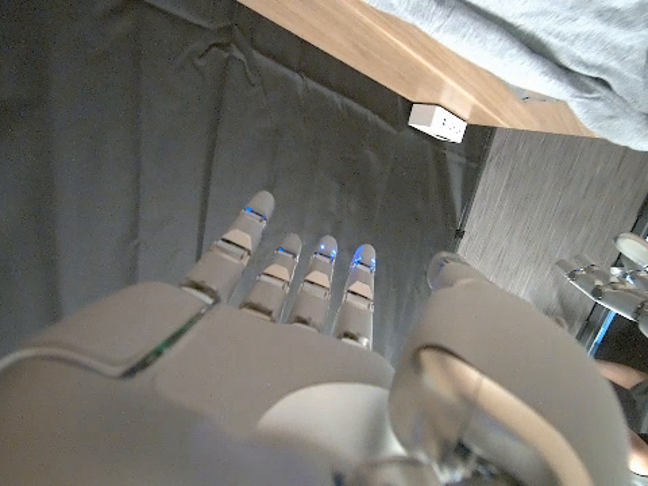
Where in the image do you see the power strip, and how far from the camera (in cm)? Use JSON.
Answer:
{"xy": [438, 122], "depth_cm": 68.2}

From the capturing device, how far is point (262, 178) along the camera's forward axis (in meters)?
0.53

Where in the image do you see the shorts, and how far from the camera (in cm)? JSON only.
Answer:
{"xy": [579, 54], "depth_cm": 26.7}

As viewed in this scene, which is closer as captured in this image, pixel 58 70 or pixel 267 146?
pixel 58 70

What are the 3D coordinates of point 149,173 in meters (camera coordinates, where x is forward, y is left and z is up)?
(0.428, 0.245, 0.090)

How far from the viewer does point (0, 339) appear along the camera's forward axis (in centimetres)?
39.1

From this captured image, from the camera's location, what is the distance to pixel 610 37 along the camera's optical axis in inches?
9.17

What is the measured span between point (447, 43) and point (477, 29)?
0.03 metres

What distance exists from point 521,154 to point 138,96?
1775mm

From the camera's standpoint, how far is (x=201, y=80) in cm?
43.1

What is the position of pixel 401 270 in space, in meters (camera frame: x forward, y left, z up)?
(0.855, -0.224, -0.074)

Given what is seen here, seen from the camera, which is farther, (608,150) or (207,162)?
(608,150)

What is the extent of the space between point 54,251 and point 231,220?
0.23 meters

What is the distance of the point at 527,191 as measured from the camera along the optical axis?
1.57 m

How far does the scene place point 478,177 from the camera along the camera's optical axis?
942 mm

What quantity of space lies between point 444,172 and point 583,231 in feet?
3.74

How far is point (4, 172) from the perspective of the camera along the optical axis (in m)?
0.35

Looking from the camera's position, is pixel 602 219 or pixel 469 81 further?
pixel 602 219

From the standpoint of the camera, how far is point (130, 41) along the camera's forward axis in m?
0.38
